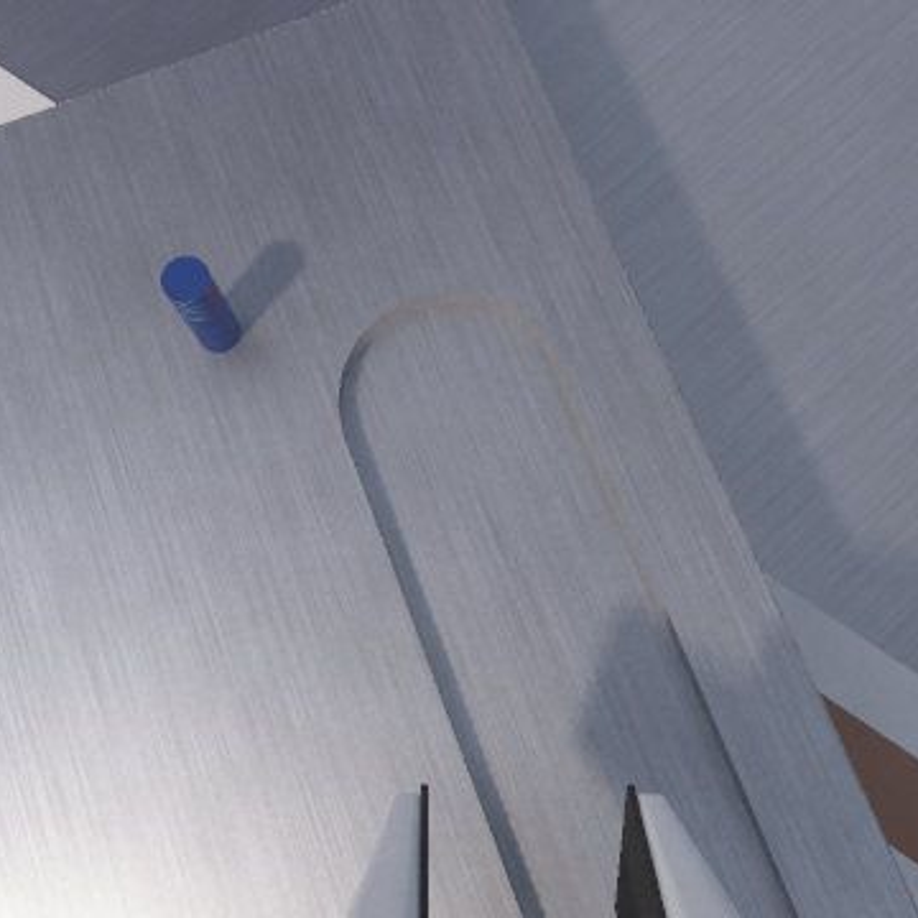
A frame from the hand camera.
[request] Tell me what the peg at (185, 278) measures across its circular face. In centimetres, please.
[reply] 0.7
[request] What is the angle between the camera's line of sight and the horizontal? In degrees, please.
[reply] 76
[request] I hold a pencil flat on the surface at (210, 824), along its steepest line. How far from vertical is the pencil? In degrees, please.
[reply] 90
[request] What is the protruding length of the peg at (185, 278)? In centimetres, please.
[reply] 2.0
